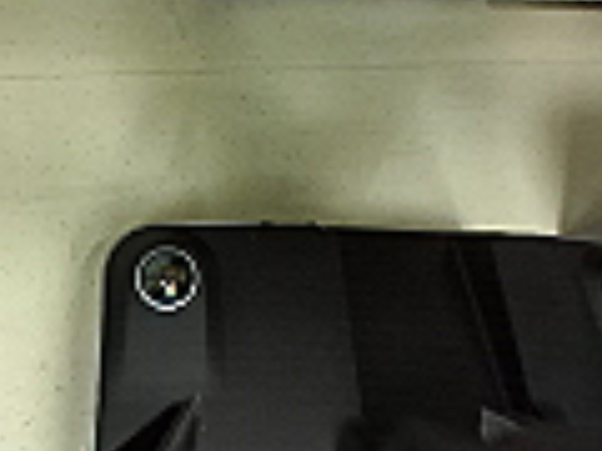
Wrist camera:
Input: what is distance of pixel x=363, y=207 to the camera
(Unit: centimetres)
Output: 86.1 cm
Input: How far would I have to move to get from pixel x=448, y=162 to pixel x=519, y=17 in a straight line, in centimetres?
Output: 44.3 cm
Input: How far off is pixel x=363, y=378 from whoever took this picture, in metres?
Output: 0.479 m
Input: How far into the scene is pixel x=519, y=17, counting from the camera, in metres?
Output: 1.106 m
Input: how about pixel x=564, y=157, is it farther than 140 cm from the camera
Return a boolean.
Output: false
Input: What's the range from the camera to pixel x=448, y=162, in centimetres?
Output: 95.2 cm
